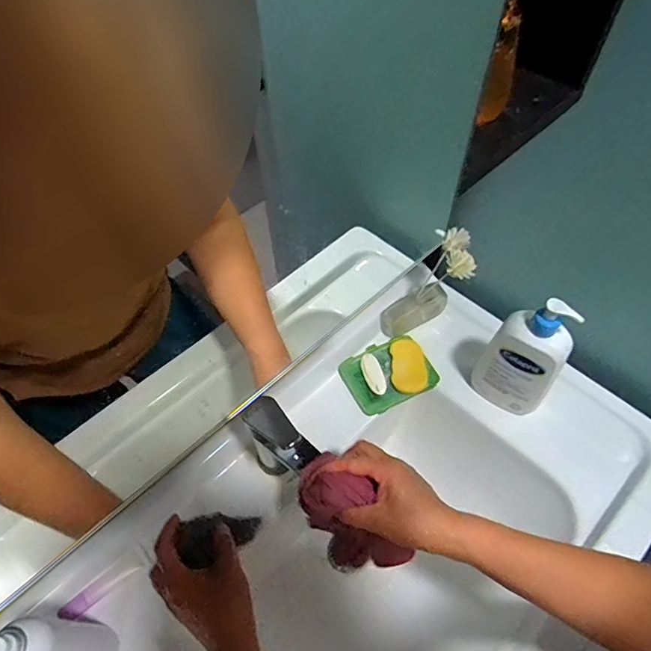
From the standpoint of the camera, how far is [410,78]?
0.660 meters

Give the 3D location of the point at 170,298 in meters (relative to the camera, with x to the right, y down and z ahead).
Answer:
(-0.230, -0.038, 0.701)

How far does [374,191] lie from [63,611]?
0.773 metres

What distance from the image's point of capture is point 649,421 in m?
0.642

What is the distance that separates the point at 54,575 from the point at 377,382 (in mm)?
485

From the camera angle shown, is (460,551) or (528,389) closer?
(460,551)

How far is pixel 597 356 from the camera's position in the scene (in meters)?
0.663

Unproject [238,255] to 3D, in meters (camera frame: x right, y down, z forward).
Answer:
(-0.137, -0.107, 0.745)

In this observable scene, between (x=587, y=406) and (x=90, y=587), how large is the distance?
0.694 meters

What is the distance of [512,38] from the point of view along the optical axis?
0.360 meters

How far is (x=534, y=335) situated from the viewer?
1.817ft

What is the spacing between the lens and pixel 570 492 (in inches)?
24.33

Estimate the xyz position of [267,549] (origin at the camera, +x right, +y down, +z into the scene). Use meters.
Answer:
(-0.084, 0.325, 0.659)

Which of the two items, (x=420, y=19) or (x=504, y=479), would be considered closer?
(x=420, y=19)

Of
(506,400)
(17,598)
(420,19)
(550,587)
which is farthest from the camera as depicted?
(506,400)

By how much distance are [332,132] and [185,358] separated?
487 mm

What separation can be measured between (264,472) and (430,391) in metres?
0.285

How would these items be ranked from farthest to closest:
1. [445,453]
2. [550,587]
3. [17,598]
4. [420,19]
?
[445,453] → [420,19] → [17,598] → [550,587]

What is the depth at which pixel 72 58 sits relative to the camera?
57.4 centimetres

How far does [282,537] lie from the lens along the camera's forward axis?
2.193ft

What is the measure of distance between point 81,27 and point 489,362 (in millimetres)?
643

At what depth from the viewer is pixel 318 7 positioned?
2.340ft

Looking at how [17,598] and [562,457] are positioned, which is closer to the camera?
[17,598]
